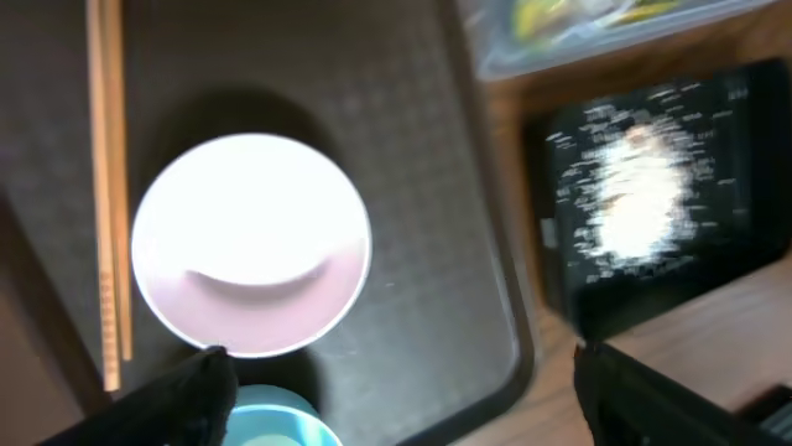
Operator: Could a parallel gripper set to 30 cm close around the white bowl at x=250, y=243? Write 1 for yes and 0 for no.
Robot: 1
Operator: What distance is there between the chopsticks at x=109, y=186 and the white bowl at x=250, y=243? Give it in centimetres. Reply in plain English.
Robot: Roughly 8.2 cm.
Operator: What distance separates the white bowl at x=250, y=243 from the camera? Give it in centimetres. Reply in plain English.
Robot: 25.3 cm, roughly.
